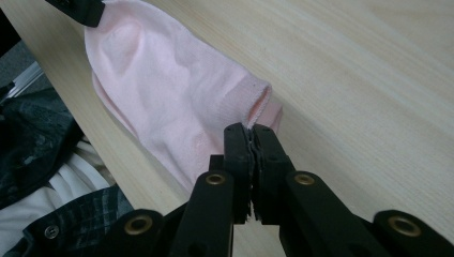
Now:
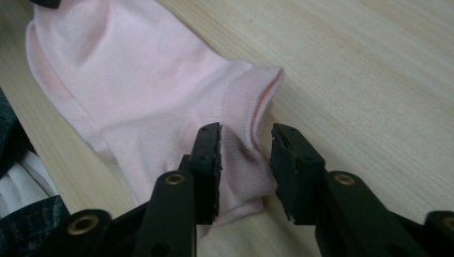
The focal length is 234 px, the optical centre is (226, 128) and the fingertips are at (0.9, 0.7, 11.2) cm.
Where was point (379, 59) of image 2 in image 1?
[361, 79]
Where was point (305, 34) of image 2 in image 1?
[306, 60]
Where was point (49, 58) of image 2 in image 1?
[97, 73]
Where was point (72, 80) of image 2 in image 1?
[114, 91]
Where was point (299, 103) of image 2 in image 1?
[303, 111]
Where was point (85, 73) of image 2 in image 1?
[123, 85]
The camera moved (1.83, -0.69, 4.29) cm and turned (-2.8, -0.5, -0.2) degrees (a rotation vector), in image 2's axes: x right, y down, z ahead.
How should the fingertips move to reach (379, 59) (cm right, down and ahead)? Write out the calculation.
Same point in image 1: (361, 79)
Lens distortion: small
Corrected for the turn = (361, 79) rotated by (2.8, 0.5, 0.2) degrees = (366, 67)
Shift in x = 366 − 379 = -13 px
Pixels from centre = 366 − 226 = 140 px
Depth = (focal length × move right − pixels from centre × move ahead) ÷ shift = (234 × 1.83 − 140 × 4.29) ÷ (-13) = (428.22 − 600.6) ÷ (-13) = -172.38 ÷ (-13) = 13.3 cm
Right of the camera = (x − centre x) × depth ÷ focal length = (379 − 226) × 13.3 ÷ 234 = 8.7 cm
Down from the camera = (y − centre y) × depth ÷ focal length = (59 − 128) × 13.3 ÷ 234 = -3.9 cm
From the fingertips = (right, down, depth) − fingertips = (8.7, -3.9, 13.3) − (0.9, 0.7, 11.2) = (7.8, -4.6, 2.1) cm
Would the fingertips close on that exact spot? no
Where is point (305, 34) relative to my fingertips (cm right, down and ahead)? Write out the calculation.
Same point in image 1: (306, 60)
Lens distortion: small
Corrected for the turn = (306, 60) rotated by (2.8, 0.5, 0.2) degrees = (310, 47)
Shift in y = 47 − 34 = 13 px
Pixels from centre = 47 − 128 = -81 px
Depth = (focal length × move down − pixels from centre × move ahead) ÷ shift = (234 × (-0.69) − (-81) × 4.29) ÷ 13 = (-161.46 − (-347.49)) ÷ 13 = 186.03 ÷ 13 = 14.3 cm
Right of the camera = (x − centre x) × depth ÷ focal length = (305 − 226) × 14.3 ÷ 234 = 4.8 cm
Down from the camera = (y − centre y) × depth ÷ focal length = (34 − 128) × 14.3 ÷ 234 = -5.7 cm
From the fingertips = (right, down, depth) − fingertips = (4.8, -5.7, 14.3) − (0.9, 0.7, 11.2) = (3.9, -6.4, 3.1) cm
Would the fingertips close on that exact spot? no
